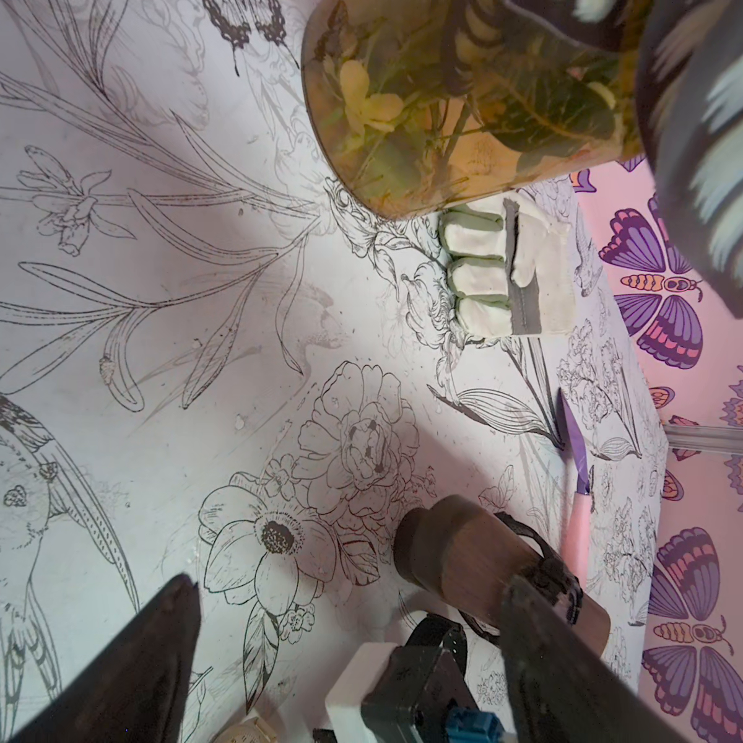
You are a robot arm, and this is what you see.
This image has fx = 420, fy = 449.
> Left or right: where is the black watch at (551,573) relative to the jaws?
The answer is right.
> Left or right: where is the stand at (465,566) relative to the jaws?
The answer is right.
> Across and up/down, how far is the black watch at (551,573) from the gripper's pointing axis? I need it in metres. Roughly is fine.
You'd move 0.12 metres to the right and 0.13 metres down.
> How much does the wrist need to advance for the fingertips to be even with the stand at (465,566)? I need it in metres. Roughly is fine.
That'd be 0.08 metres.
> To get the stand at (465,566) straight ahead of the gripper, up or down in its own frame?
In the gripper frame, the vertical direction toward the stand at (465,566) is down.
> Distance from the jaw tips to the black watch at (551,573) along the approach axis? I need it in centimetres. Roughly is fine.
The black watch at (551,573) is 11 centimetres ahead.
